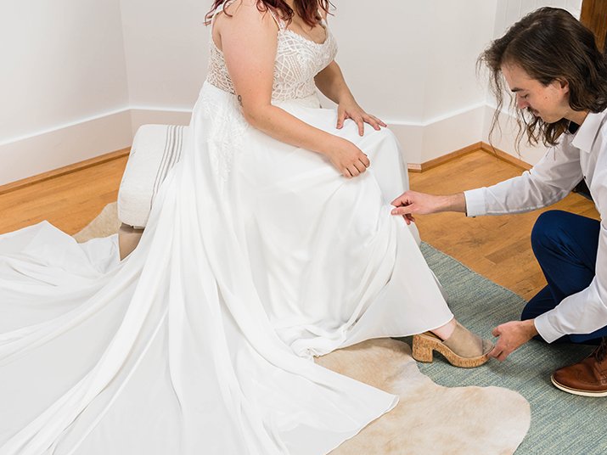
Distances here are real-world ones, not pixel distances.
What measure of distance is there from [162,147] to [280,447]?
115cm

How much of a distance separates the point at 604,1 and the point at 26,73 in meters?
2.21

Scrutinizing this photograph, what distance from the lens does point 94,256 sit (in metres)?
3.14

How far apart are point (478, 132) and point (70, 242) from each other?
6.07 feet

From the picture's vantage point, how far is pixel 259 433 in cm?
236

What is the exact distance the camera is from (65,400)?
239 cm

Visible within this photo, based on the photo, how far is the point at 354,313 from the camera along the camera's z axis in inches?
108

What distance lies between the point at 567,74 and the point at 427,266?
0.68 meters

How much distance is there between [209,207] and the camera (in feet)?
8.66

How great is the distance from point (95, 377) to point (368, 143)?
3.48ft

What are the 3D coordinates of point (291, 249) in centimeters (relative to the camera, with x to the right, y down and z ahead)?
(-3, 7, 267)

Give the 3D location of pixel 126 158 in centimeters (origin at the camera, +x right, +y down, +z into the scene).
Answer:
(-78, -30, 405)

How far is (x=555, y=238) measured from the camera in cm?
268

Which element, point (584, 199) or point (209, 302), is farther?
point (584, 199)

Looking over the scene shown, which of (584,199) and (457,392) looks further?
(584,199)

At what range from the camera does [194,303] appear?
2580 millimetres

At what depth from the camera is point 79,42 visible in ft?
12.3

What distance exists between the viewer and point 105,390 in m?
2.46

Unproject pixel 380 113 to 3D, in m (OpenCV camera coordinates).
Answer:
(0.32, -0.47, 3.81)

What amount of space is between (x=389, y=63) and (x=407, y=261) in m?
1.27

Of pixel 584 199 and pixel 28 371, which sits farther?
pixel 584 199
